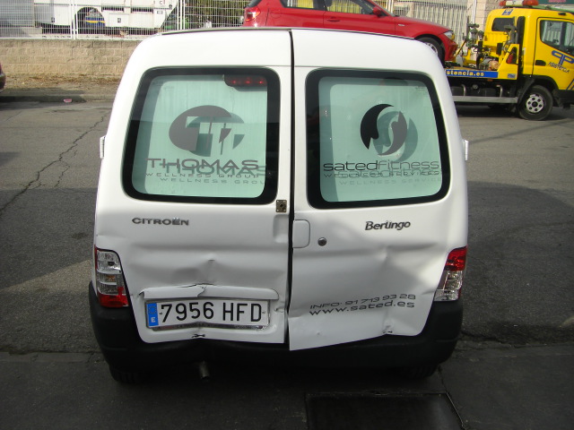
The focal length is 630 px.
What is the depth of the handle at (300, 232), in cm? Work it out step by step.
Opposite edges: (301, 220), (301, 248)
True size ≈ 11.8 cm
Apparent size = 248 − 220 = 28 px
Depth = focal length × true size / apparent size = 630 × 11.8 / 28 = 265.5 cm
